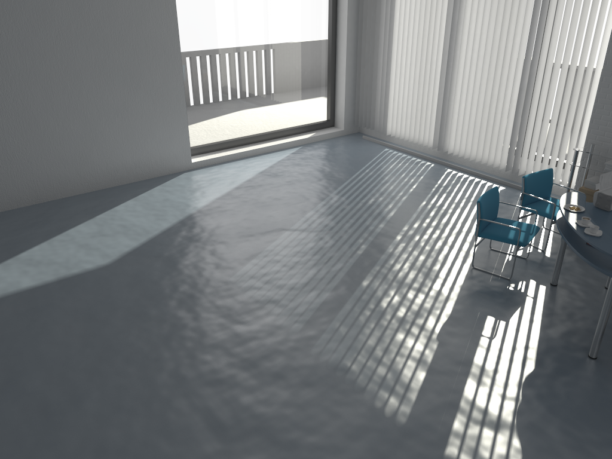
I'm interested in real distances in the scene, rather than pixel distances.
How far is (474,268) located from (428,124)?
3.66 metres

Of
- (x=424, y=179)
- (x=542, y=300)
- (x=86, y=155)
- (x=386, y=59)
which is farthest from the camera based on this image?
(x=386, y=59)

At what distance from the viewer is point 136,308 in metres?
4.66

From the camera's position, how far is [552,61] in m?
6.54

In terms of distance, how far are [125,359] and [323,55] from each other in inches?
261

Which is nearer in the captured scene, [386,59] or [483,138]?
[483,138]

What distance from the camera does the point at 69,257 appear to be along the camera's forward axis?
548 cm

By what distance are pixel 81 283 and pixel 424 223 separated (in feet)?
12.3

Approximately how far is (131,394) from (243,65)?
585cm

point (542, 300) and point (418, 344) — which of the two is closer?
point (418, 344)

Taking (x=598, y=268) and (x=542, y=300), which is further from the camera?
(x=542, y=300)

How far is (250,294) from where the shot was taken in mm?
4843

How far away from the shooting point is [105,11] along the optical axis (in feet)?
21.2

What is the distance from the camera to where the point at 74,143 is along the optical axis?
678 cm

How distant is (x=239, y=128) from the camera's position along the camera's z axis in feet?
28.2

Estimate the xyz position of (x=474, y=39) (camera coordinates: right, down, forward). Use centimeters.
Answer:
(228, -258, 719)

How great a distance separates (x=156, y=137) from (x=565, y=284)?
5.45m

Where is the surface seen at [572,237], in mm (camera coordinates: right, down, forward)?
(2107, 64, 4195)

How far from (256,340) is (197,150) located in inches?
183

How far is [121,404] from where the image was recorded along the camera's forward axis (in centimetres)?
362

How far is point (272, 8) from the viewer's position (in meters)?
8.19

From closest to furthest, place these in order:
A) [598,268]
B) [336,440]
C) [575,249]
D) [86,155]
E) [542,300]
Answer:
[336,440] < [598,268] < [575,249] < [542,300] < [86,155]

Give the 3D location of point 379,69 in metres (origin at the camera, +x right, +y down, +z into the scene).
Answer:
(1.21, -2.65, 8.75)
